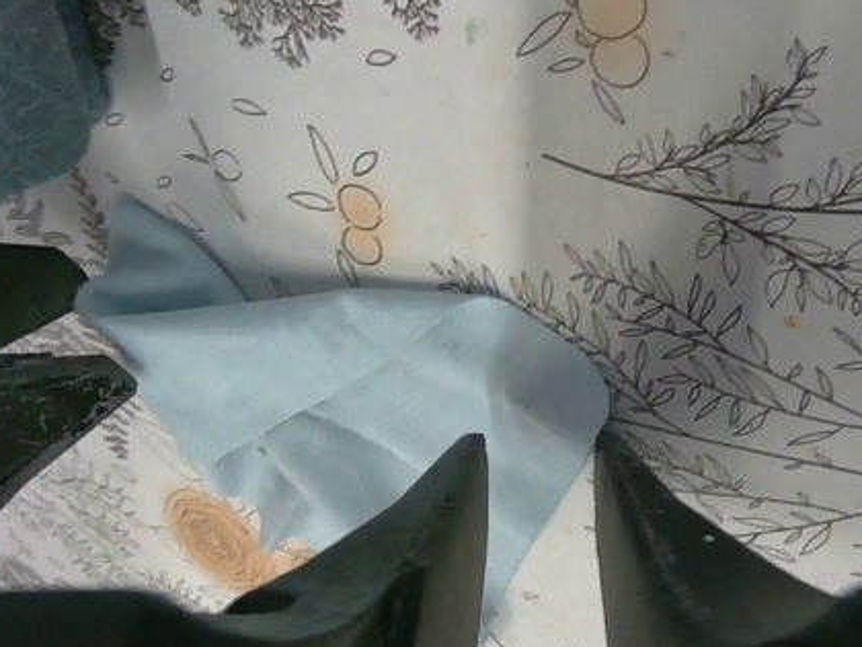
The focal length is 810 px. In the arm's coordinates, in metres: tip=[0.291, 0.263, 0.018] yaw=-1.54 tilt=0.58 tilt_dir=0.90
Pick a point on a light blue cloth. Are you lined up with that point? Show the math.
Light blue cloth: at (312, 405)
Going straight down, the gripper lands at: (549, 440)
Error right in the picture ≈ -0.054 m
Error up in the picture ≈ -0.004 m
Picture right, in the arm's axes = (cos(yaw), sin(yaw)) = (cos(-1.54), sin(-1.54)) = (0.031, -1.000)
Picture up, in the arm's axes = (-sin(yaw), cos(yaw)) = (1.000, 0.031)
Move = error right × picture right + error up × picture up = -0.054 × (0.031, -1.000) + (-0.004) × (1.000, 0.031) = (-0.006, 0.054) m
Goal = tip + move = (0.291, 0.263) + (-0.006, 0.054) = (0.285, 0.317) m
Length of the move = √((-0.006)² + 0.054²) = 0.054 m
Lined up (within 0.02 m)? 0.054 ≥ 0.02, so no
